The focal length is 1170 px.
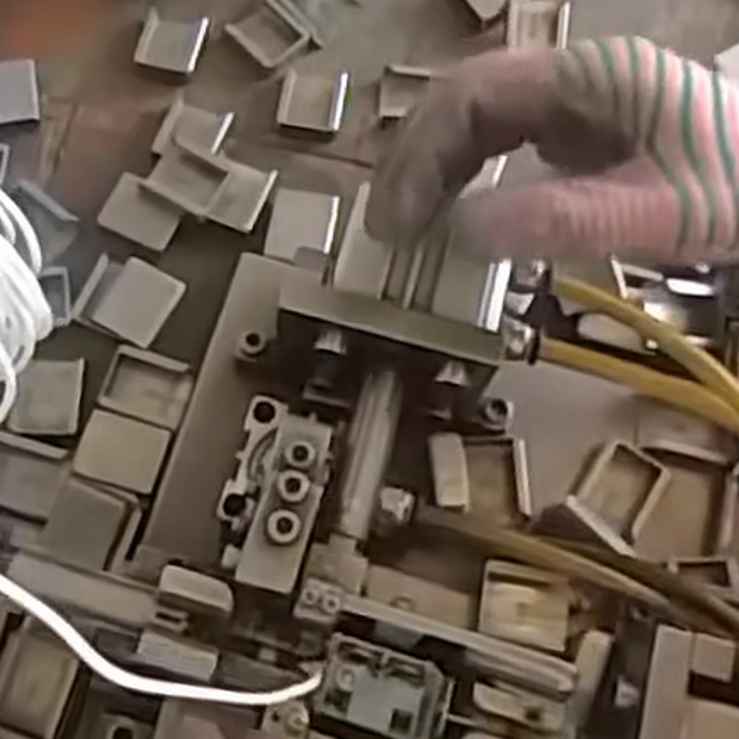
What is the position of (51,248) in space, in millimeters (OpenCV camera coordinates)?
(-134, -51, 482)

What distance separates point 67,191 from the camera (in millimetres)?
485

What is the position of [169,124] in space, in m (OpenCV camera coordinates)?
(-0.088, -0.108, 0.502)

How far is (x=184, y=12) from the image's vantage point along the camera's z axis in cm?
52.3

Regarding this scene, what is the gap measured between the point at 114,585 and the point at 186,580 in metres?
0.027

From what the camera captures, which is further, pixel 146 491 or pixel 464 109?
pixel 146 491

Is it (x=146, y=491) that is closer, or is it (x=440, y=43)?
(x=146, y=491)

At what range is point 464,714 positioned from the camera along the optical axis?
0.380 m

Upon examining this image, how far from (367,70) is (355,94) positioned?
0.51 inches

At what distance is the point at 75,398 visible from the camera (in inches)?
17.95

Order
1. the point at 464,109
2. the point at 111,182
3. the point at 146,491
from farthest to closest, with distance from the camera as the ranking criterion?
1. the point at 111,182
2. the point at 146,491
3. the point at 464,109

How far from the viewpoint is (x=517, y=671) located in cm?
37.5

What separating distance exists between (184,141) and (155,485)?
145 mm

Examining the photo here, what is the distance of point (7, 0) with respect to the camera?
51.2cm

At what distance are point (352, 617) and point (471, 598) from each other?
0.071 m

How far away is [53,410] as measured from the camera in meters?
0.457

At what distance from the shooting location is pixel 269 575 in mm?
362

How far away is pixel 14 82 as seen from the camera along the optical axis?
19.44 inches

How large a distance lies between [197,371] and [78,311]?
0.054m

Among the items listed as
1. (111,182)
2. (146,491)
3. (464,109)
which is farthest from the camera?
(111,182)

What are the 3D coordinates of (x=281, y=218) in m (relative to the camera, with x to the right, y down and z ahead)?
(-0.037, -0.063, 0.482)

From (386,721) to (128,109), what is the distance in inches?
11.19
